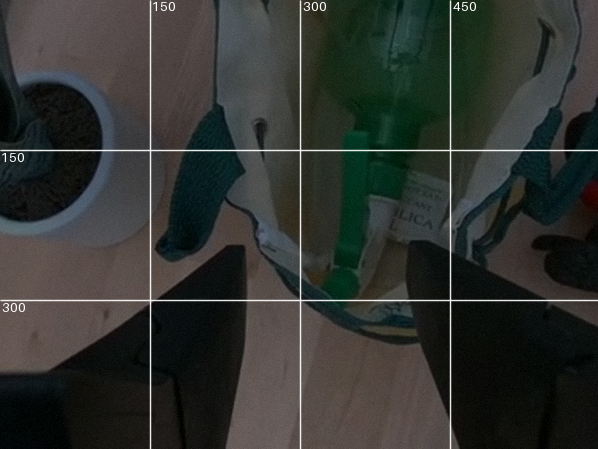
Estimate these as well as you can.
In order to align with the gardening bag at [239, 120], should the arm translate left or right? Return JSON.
{"result": "left"}
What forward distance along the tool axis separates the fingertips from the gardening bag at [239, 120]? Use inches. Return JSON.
{"result_in": 3.3}
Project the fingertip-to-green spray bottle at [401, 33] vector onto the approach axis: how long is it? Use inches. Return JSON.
{"result_in": 6.5}
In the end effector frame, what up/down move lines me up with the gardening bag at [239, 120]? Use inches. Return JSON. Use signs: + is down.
{"down_in": -0.4}
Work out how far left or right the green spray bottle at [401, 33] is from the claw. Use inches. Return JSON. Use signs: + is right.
{"right_in": 2.0}
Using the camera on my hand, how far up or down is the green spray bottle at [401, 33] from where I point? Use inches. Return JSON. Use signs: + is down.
{"down_in": -1.3}
